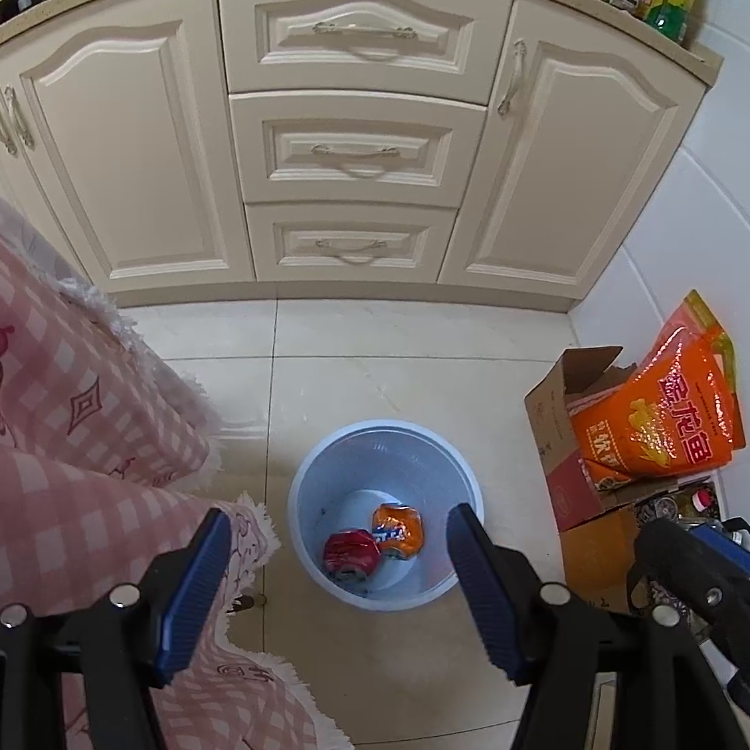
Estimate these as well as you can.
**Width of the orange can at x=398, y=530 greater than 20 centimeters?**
No

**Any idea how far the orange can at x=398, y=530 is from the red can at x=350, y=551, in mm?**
Around 94 millimeters

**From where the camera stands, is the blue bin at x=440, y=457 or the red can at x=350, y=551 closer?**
The blue bin

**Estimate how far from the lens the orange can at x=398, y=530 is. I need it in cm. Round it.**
Around 69 centimeters

